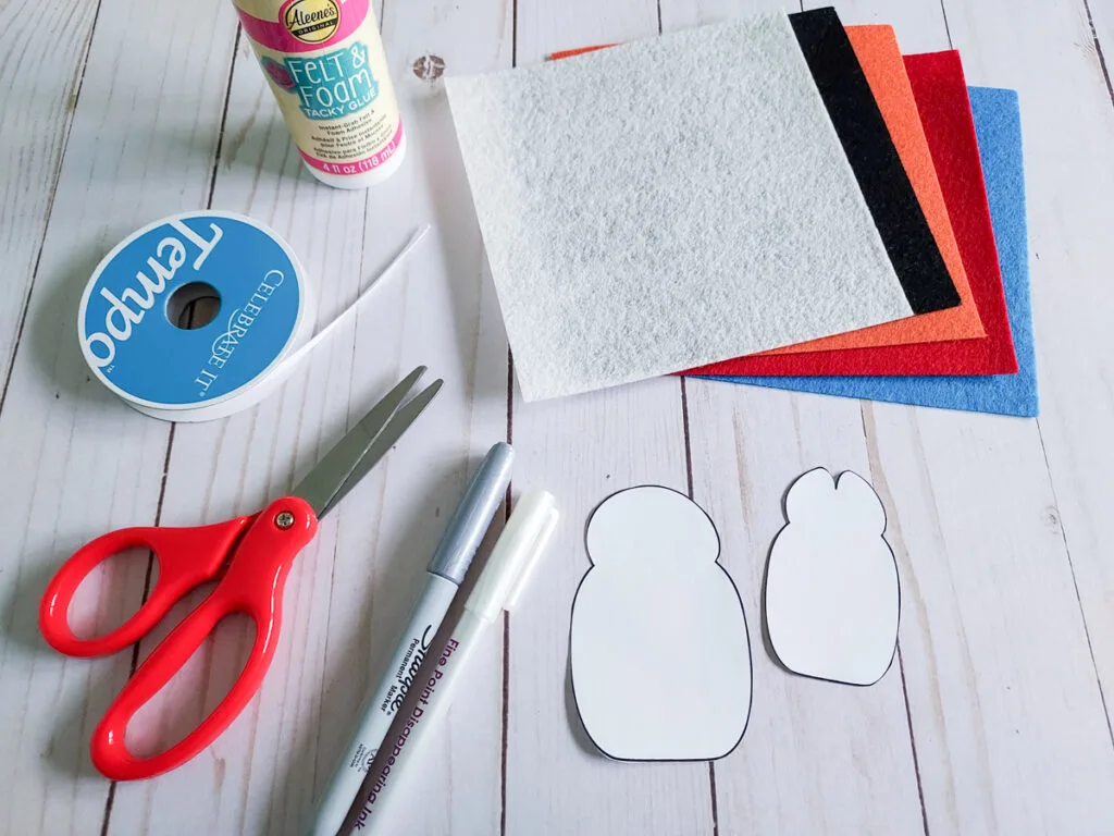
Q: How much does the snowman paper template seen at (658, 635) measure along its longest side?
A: about 3.2 in
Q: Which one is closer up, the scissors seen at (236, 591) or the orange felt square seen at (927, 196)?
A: the scissors
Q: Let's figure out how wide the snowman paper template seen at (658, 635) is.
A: about 2.0 in
